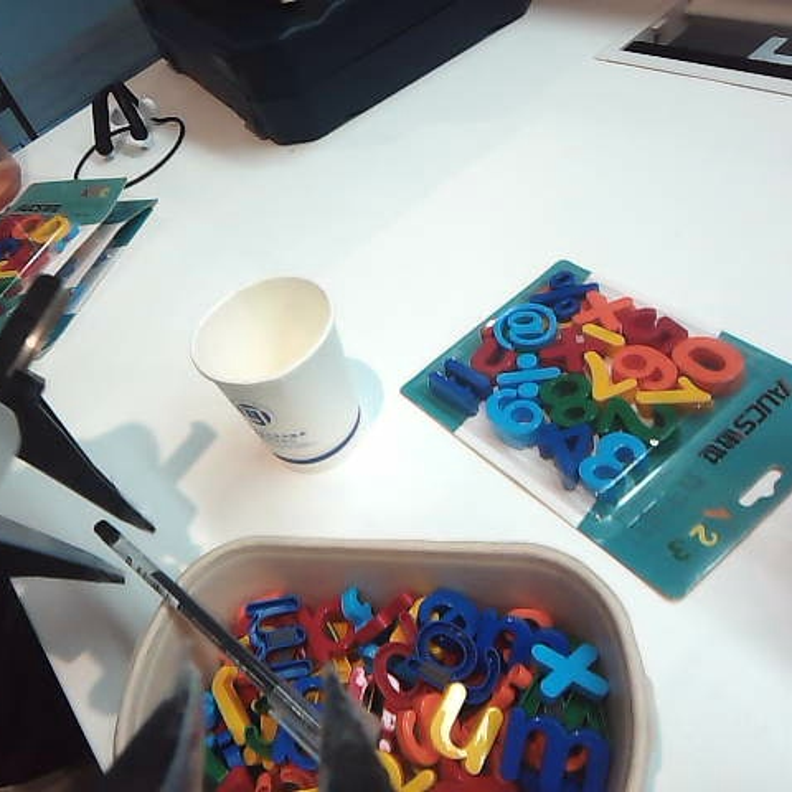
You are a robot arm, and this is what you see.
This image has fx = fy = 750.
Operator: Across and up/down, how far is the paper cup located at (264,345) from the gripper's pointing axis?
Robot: left 3.1cm and down 10.5cm
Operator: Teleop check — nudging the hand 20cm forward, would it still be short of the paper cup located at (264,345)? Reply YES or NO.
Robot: YES
